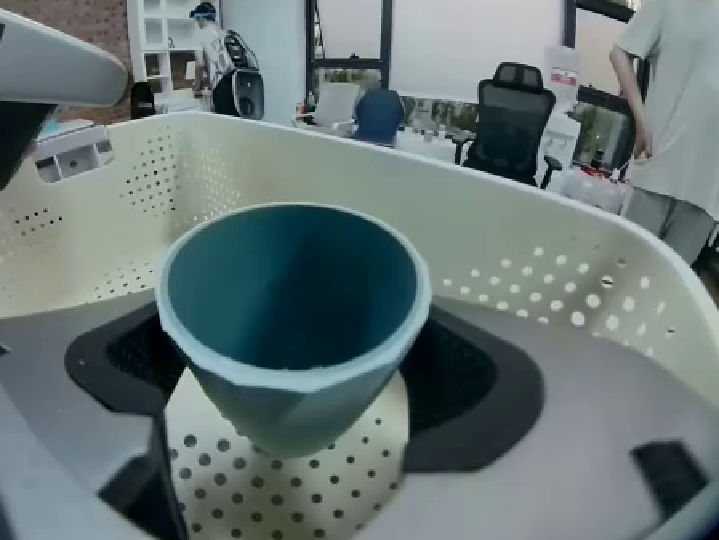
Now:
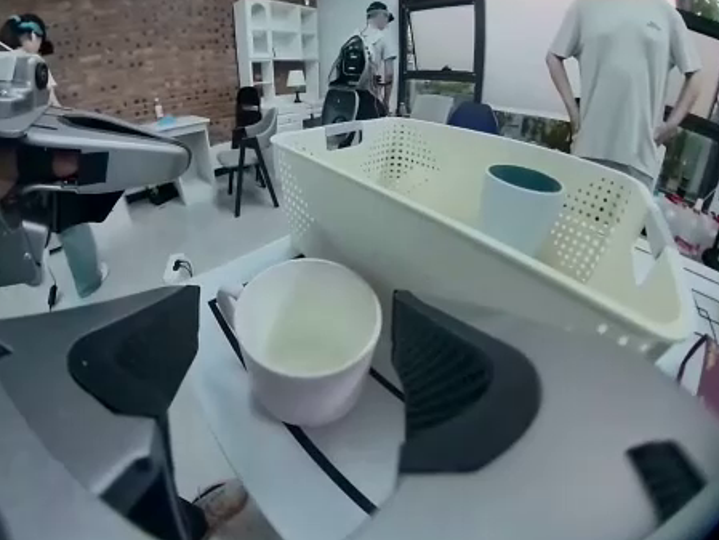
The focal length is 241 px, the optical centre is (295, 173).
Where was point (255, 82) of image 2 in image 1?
[150, 76]
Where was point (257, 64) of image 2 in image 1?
[151, 57]
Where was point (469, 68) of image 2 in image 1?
[376, 55]
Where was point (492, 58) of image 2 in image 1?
[399, 44]
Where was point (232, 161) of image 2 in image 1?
hidden
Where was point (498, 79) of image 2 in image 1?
[406, 65]
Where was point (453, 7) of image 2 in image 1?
out of view
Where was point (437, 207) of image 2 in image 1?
hidden
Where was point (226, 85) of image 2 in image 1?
[118, 82]
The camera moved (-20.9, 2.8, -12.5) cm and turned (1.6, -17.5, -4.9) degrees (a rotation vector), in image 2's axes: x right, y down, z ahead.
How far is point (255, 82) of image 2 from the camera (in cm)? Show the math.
In image 1: (150, 76)
Lens distortion: too large to triangulate
Depth ≈ 261.6 cm
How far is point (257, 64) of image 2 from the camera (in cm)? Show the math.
In image 1: (151, 57)
Lens distortion: too large to triangulate
Depth ≈ 258.2 cm
